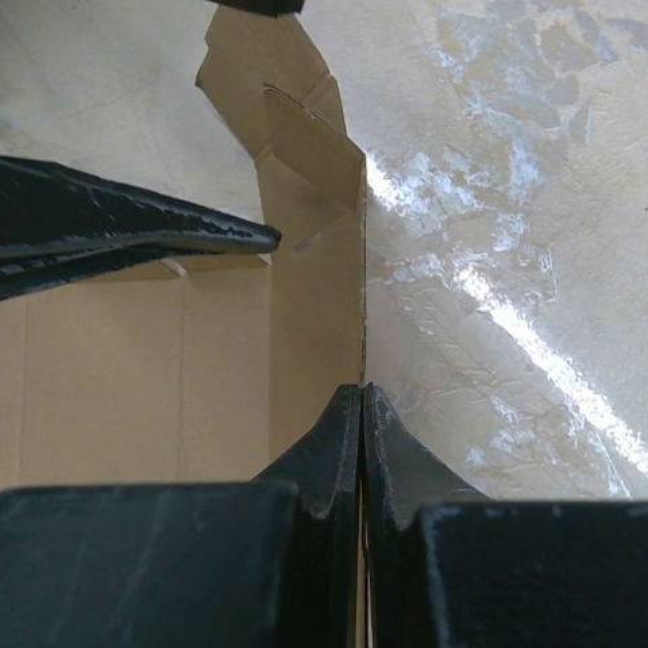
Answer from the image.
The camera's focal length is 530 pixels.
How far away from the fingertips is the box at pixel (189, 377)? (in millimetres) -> 159
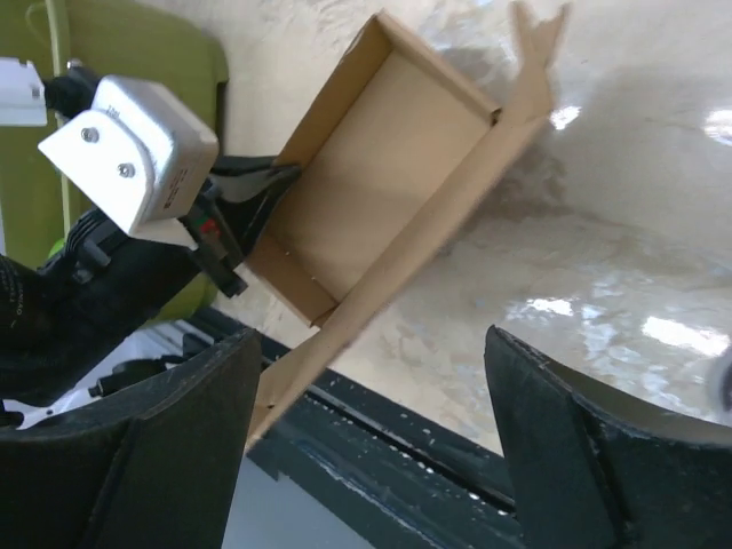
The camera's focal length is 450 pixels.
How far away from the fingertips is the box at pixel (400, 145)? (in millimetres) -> 205
